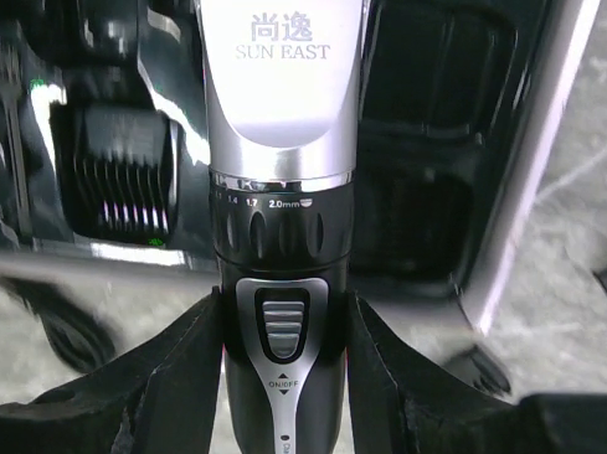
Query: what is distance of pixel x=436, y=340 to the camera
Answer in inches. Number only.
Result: 11.5
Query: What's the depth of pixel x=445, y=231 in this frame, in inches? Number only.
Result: 8.3
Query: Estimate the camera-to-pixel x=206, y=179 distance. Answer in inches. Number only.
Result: 8.1
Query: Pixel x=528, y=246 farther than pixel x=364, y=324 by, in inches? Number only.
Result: 5.9
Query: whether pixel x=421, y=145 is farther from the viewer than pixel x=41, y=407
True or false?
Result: True.
